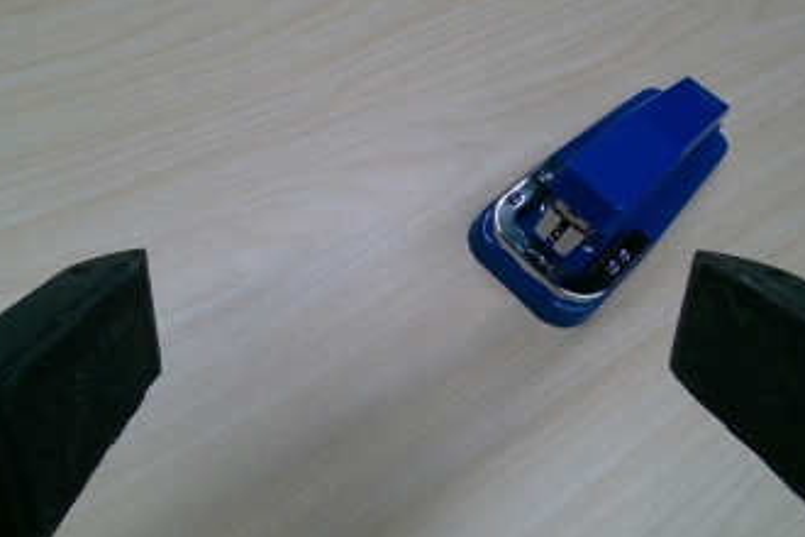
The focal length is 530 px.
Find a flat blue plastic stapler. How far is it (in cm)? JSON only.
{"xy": [598, 206], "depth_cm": 16.3}
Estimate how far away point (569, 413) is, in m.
0.191
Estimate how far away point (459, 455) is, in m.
0.181
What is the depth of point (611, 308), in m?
0.213
